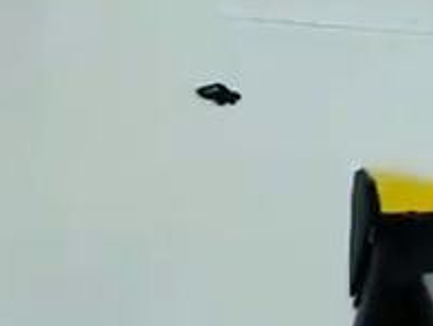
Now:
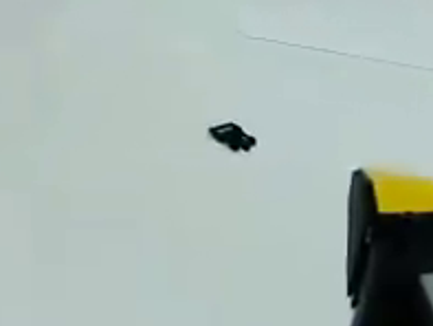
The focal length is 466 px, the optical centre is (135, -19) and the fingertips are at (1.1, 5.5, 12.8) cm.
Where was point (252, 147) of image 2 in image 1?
[237, 101]
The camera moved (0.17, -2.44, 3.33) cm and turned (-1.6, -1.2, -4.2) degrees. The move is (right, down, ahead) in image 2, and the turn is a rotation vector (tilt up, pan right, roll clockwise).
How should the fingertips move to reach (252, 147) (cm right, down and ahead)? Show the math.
Same point in image 1: (237, 101)
Lens distortion: too large to triangulate
Estimated depth ~ 28.0 cm
Right of the camera ~ 7.6 cm
Down from the camera ~ 10.7 cm
From the fingertips = (right, down, depth) - fingertips = (7.6, 10.7, 28.0) - (1.1, 5.5, 12.8) = (6.5, 5.2, 15.2) cm
Would closing now pinch that exact spot? no
